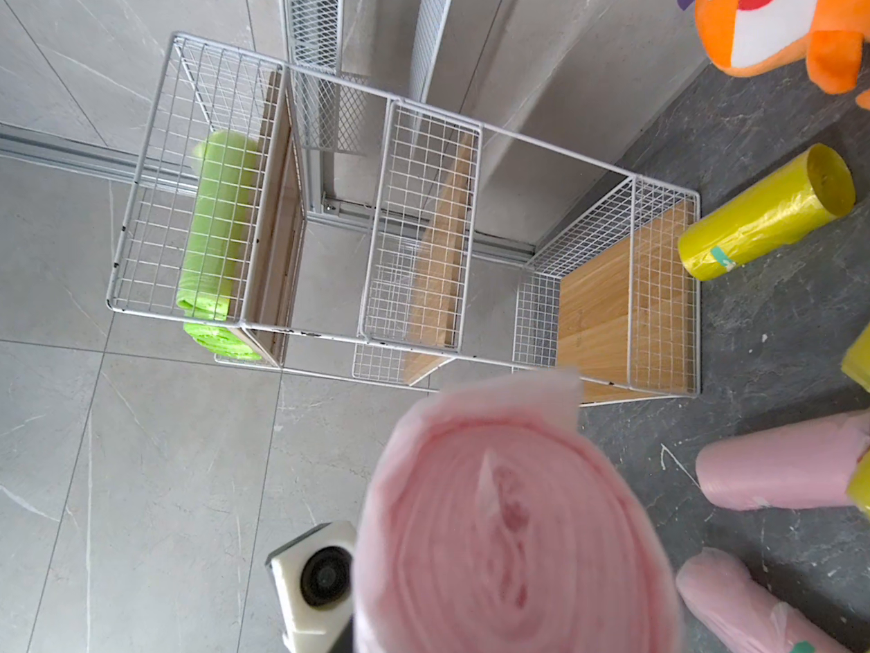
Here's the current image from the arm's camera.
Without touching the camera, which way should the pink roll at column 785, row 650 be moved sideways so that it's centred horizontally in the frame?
Left
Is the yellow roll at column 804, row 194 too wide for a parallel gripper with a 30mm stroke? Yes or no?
Yes
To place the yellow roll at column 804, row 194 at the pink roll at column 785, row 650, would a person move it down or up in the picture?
Down
